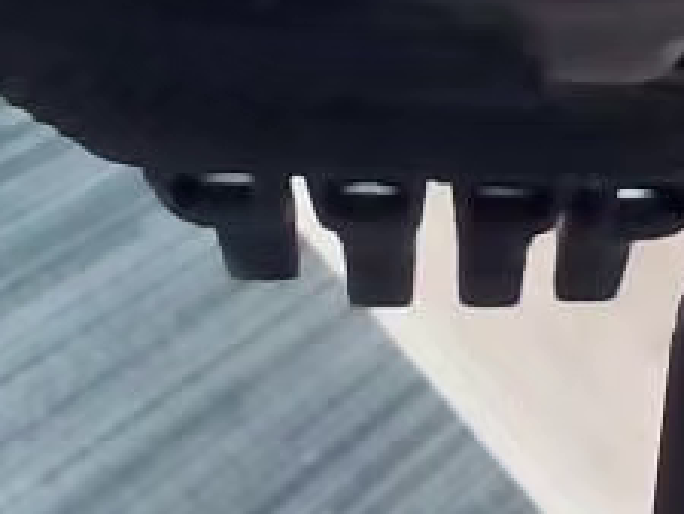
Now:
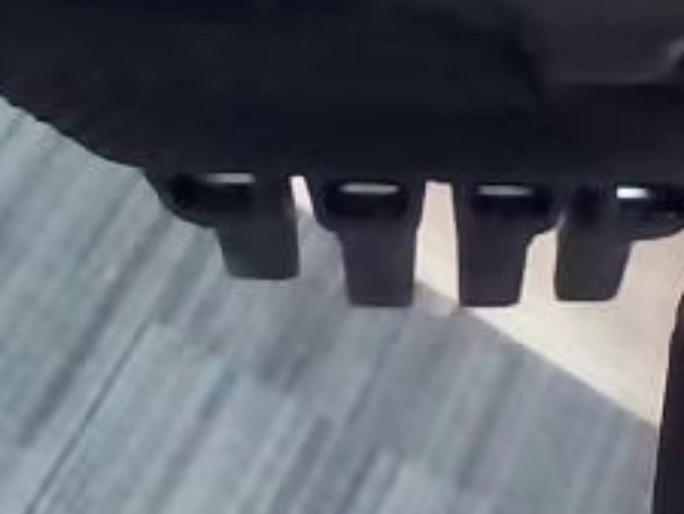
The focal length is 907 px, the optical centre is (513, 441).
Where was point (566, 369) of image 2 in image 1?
out of view
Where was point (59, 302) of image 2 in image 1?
[256, 468]
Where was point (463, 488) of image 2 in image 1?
out of view
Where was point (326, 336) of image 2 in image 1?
out of view
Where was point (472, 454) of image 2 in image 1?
out of view
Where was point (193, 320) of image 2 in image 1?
out of view
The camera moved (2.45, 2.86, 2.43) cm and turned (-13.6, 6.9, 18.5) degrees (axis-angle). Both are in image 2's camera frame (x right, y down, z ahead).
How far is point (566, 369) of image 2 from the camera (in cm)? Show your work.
Same point in image 1: out of view, so can't triangulate
Depth ≈ 67.5 cm
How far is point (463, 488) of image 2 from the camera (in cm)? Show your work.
Same point in image 1: out of view, so can't triangulate
Depth ≈ 63.0 cm
